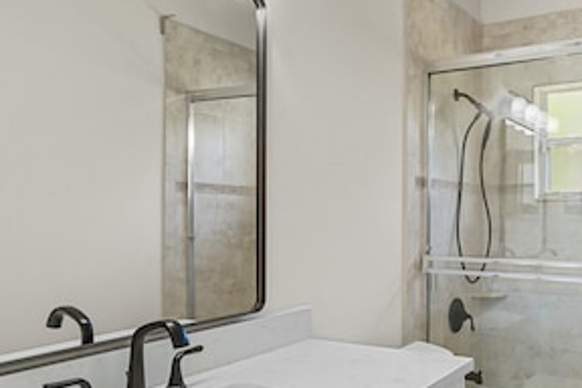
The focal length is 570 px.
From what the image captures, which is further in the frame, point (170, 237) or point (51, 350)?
point (170, 237)

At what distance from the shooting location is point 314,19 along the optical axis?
6.33ft

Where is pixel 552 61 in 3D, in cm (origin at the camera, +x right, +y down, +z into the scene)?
(113, -57, 231)

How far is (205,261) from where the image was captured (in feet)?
4.97

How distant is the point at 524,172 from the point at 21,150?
6.39 ft

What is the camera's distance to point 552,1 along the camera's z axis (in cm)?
288

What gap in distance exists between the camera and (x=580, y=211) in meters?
2.24

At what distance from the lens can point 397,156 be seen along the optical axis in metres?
2.35

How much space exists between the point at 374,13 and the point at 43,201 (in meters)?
1.46

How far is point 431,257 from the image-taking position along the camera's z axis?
8.21 feet

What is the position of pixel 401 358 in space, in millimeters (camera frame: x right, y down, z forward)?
(288, 424, 1437)

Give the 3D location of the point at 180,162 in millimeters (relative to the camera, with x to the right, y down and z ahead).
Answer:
(-250, -74, 1480)

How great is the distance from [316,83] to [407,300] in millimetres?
1001

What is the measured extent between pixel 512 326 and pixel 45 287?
194 centimetres

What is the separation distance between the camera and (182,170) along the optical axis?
4.87 feet

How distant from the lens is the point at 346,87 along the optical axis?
206 centimetres

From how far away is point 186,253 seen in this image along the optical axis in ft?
4.87

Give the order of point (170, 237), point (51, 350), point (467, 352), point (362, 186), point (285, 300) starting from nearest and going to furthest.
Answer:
1. point (51, 350)
2. point (170, 237)
3. point (285, 300)
4. point (362, 186)
5. point (467, 352)

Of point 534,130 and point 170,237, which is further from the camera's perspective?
point 534,130

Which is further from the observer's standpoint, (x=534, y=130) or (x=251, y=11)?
(x=534, y=130)

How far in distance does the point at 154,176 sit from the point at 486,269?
1.64 m

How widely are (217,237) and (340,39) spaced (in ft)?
2.94

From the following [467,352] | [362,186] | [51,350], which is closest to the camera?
[51,350]
